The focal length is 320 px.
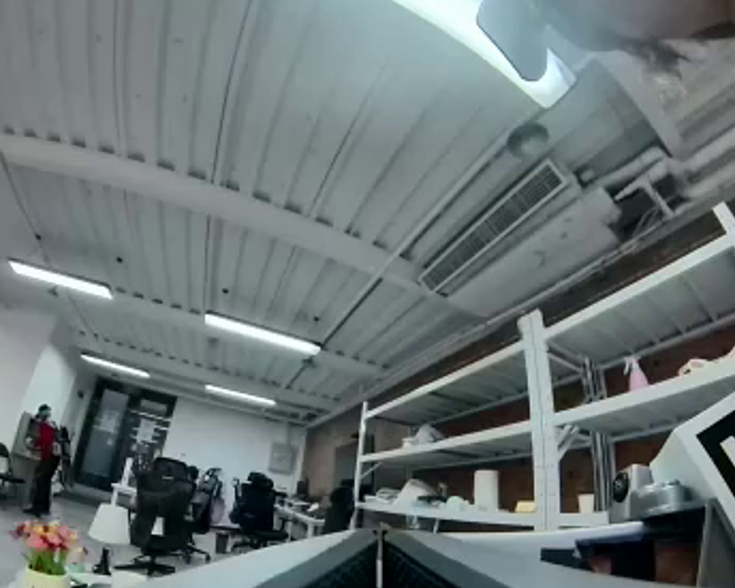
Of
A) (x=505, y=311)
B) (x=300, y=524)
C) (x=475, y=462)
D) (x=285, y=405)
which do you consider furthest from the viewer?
(x=285, y=405)

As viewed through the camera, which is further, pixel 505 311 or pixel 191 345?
pixel 191 345

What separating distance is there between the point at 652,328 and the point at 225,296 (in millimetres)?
3745

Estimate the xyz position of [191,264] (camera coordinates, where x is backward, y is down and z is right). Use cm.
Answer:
(-308.5, -35.5, -175.2)

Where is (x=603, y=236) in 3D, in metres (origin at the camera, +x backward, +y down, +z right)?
(-1.826, -0.436, 1.485)

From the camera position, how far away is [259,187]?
2.336 meters

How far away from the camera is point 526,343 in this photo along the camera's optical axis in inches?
61.48

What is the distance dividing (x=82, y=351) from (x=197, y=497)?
134.18 inches

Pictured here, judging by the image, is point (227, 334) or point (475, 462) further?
point (227, 334)

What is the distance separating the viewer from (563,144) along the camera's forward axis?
178.8 cm

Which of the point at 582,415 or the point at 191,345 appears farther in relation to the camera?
the point at 191,345

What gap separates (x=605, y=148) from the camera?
172.9 cm

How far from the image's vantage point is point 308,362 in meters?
3.897

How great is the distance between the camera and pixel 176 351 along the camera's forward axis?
5.021 metres

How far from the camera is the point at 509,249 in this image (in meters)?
2.109

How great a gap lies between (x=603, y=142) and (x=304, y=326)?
338.0cm

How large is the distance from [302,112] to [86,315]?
15.473 feet

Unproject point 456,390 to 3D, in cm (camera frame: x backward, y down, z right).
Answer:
(-221.6, 68.4, 65.0)

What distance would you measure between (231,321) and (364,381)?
8.358 ft

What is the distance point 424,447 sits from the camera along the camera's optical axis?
210.4cm

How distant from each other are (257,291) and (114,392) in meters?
4.171

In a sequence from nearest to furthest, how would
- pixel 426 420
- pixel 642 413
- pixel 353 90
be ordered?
pixel 642 413
pixel 353 90
pixel 426 420

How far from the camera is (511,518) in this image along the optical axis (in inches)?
45.81
